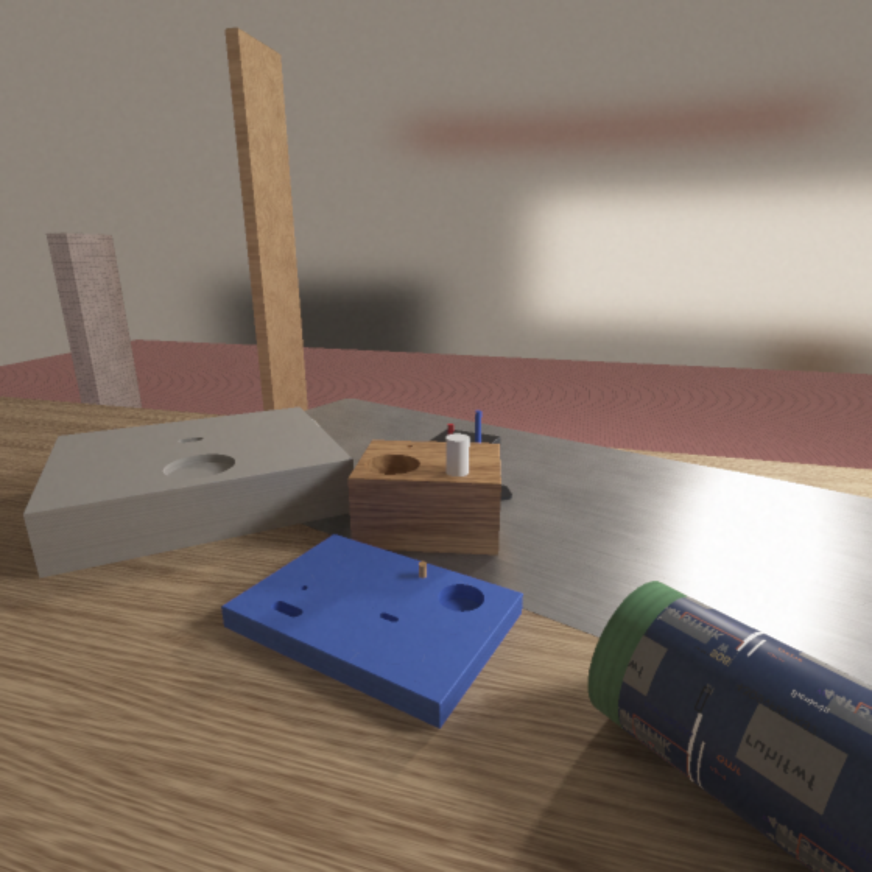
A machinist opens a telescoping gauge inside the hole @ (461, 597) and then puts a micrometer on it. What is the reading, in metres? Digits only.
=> 0.03
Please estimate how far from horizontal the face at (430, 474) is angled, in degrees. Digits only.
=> 2
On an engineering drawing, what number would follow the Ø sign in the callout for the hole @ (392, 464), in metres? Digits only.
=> 0.04
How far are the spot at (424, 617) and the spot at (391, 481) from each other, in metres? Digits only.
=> 0.10
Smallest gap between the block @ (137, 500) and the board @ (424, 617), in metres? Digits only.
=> 0.05
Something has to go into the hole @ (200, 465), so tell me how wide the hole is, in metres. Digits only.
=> 0.05
